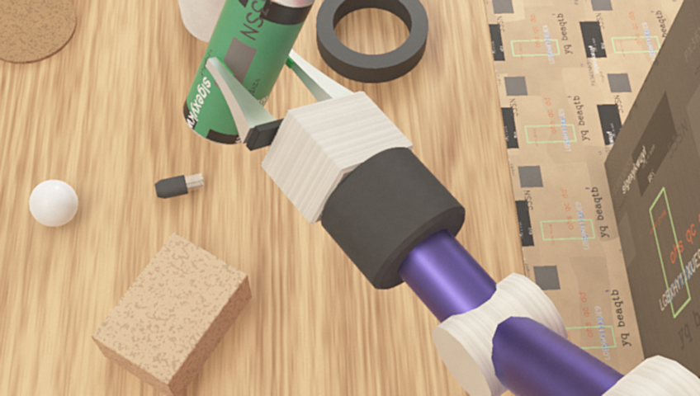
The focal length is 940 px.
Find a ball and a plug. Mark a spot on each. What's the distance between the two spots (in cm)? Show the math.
Ball: at (53, 203), depth ≈ 78.4 cm
Plug: at (178, 186), depth ≈ 82.1 cm
Offset across the image ≈ 9.9 cm
Depth offset = 82.1 − 78.4 = 3.7 cm
Total distance = √(offset across the image² + depth offset²) = √(9.9² + 3.7²) = 10.6 cm
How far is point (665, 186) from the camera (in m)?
1.355
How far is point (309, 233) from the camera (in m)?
0.815
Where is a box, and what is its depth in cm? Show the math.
Location: (173, 316)
Opposite edges: (131, 373), (215, 256)
Span in pixels = √((215 − 131)² + (373 − 256)²) = 144 px
Real span ≈ 11.2 cm
Distance = focal length × real span / span in pixels = 940 × 11.2 / 144 = 73.1 cm
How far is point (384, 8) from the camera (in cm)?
93.3
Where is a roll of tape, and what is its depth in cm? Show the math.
Location: (366, 63)
Opposite edges: (316, 41), (426, 41)
Span in pixels = 426 − 316 = 110 px
Real span ≈ 10.4 cm
Distance = focal length × real span / span in pixels = 940 × 10.4 / 110 = 88.9 cm
